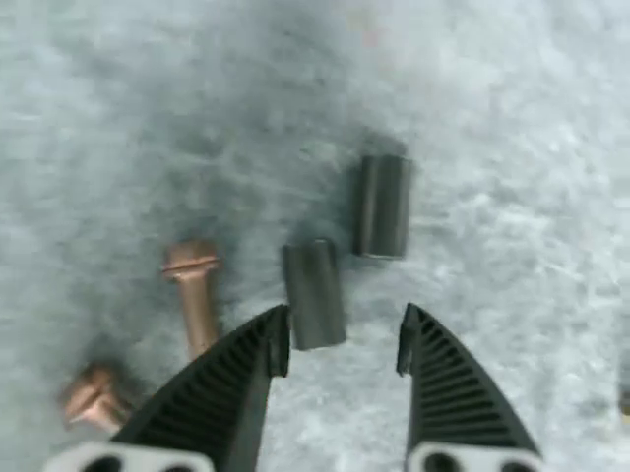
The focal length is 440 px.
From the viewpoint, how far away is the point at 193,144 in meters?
0.150

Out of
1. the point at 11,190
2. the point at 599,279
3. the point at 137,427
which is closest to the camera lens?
the point at 137,427

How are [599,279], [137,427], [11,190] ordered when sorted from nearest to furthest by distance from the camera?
[137,427] → [11,190] → [599,279]

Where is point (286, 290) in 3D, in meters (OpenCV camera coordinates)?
(-0.013, 0.018, 0.145)

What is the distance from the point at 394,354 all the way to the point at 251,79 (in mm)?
107

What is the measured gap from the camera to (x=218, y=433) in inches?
3.22

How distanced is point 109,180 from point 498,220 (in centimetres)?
13.4

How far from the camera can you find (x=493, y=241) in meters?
0.159

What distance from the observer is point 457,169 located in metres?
0.160

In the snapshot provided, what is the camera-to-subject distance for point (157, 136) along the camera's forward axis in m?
0.148

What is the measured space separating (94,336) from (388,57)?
0.137 metres

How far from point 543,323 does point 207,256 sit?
11.9cm

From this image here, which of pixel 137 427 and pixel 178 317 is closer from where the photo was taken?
pixel 137 427

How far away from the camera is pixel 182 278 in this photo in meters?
0.139

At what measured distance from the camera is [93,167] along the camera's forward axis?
0.477 feet

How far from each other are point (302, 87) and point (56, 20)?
0.084 meters

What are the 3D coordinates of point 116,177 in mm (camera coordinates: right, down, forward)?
(-69, -19, 146)

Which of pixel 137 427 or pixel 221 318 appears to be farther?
pixel 221 318

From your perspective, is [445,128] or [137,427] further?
[445,128]

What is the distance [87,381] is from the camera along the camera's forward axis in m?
0.135

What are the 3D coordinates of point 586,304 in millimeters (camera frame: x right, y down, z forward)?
(94, 25, 161)

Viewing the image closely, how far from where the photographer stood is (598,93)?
16.9cm

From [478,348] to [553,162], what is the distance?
74 millimetres
